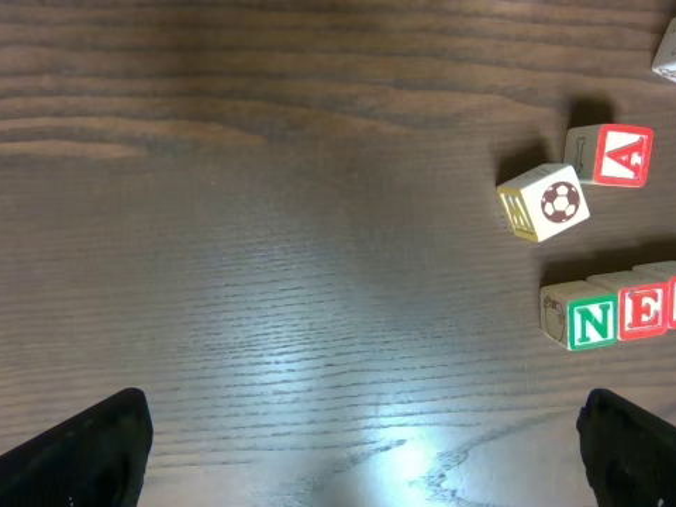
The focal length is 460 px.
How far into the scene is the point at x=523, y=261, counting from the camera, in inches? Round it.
10 in
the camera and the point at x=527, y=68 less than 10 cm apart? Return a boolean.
false
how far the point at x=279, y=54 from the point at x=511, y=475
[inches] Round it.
11 in
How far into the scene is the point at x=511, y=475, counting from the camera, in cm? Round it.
29 cm
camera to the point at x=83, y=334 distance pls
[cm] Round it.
25 cm
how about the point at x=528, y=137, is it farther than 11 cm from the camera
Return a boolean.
true
